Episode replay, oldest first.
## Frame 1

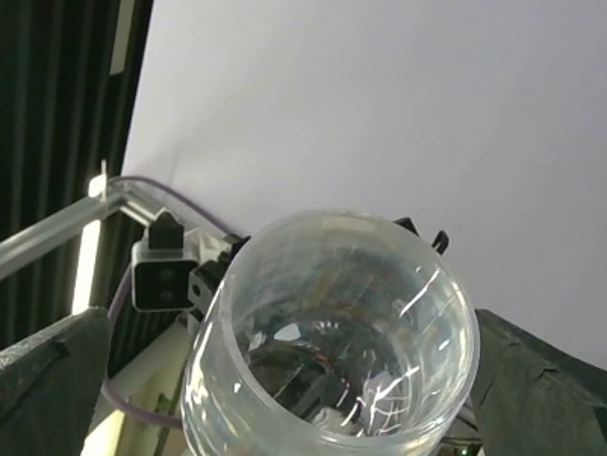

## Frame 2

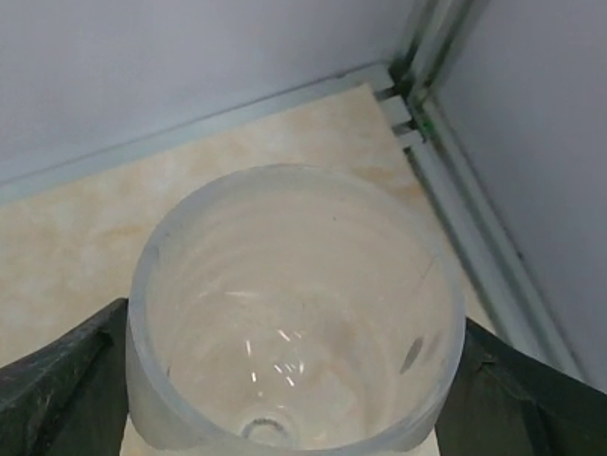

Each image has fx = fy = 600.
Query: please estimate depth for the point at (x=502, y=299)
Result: 371 mm
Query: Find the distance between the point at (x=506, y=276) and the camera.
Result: 382 mm
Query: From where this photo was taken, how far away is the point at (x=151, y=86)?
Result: 354 mm
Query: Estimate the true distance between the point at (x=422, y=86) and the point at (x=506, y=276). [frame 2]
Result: 149 mm
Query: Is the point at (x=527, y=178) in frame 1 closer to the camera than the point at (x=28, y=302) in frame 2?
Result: No
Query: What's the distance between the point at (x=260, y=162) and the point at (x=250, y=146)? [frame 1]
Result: 26 mm
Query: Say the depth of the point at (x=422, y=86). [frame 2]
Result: 431 mm
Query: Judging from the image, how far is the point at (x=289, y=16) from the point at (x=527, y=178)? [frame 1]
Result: 328 mm
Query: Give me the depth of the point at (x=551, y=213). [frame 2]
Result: 362 mm
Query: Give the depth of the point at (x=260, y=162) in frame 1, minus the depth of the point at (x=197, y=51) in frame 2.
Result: 460 mm
